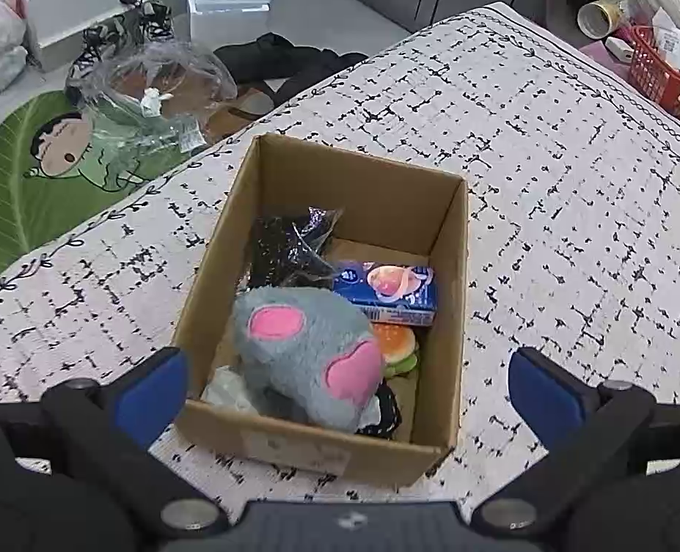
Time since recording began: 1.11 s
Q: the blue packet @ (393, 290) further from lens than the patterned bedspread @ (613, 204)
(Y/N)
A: N.
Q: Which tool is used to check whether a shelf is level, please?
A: A spirit level.
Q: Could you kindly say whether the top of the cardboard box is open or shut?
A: It is open.
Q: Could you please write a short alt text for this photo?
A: A cardboard box holding a grey and pink plush item and other small things sits on a patterned cloth.
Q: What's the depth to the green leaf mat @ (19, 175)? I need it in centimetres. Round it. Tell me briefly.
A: About 98cm from the camera.
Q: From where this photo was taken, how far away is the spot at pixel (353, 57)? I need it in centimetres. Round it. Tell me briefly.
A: It's roughly 124cm from the lens.
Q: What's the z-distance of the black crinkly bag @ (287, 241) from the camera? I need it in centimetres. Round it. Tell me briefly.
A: It's 40cm away.
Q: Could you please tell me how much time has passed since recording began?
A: 1.11 s
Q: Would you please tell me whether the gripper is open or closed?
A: It is open.
